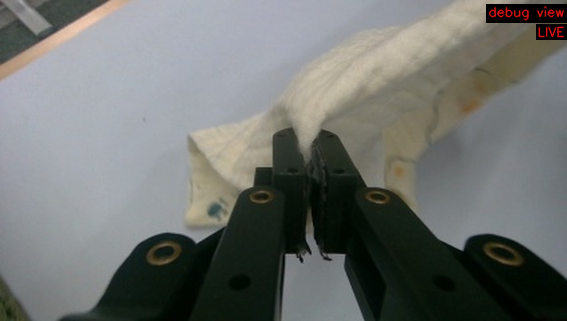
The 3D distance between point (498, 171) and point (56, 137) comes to 37.8 centimeters.
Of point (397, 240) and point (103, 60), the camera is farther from point (103, 60).
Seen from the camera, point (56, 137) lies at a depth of 24.7 centimeters.
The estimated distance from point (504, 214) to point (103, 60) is 38.2 centimeters.
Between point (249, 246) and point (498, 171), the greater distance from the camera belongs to point (498, 171).
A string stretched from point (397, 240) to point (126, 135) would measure 24.9 centimeters.
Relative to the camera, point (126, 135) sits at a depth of 24.9 centimeters.
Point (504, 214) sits 23.1 centimeters from the camera.
